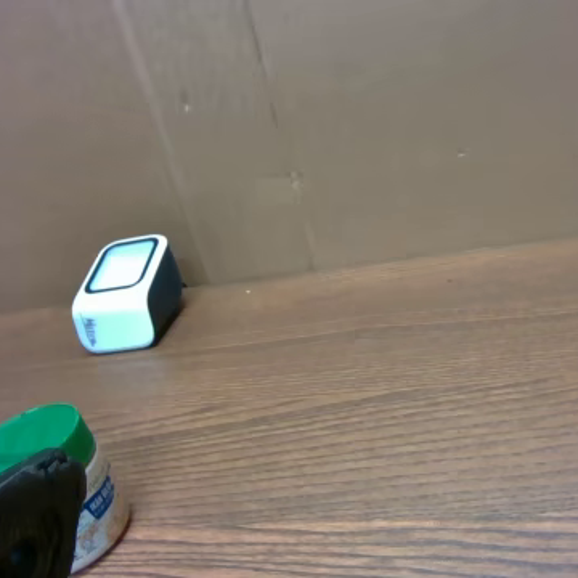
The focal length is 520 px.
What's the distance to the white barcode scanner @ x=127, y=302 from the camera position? I'd say 54.0 cm.
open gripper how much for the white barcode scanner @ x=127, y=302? My estimate is 11.8 cm.
